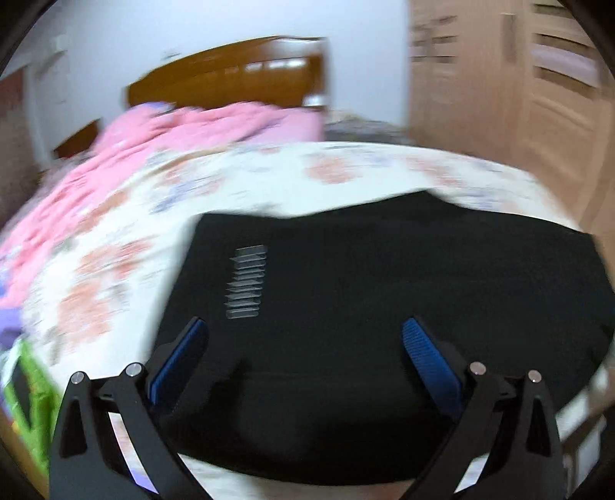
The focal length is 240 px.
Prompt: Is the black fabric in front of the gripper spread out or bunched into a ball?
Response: Spread out

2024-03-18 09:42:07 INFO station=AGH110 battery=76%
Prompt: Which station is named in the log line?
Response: AGH110

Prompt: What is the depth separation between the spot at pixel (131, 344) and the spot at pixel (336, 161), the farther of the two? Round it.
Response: 24 cm

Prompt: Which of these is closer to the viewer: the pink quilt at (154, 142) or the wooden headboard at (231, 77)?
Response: the pink quilt

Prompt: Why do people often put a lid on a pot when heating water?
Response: A lid keeps the heat in, so the water boils sooner.

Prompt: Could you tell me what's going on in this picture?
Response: A gripper with blue pads on its fingers is held over a black cloth on a flowery cover, with a bed and wooden cabinet doors in the background.

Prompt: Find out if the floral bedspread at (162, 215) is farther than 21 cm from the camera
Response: yes

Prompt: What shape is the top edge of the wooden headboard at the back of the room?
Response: Curved, like an arch

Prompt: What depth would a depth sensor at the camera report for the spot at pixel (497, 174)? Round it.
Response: 40 cm

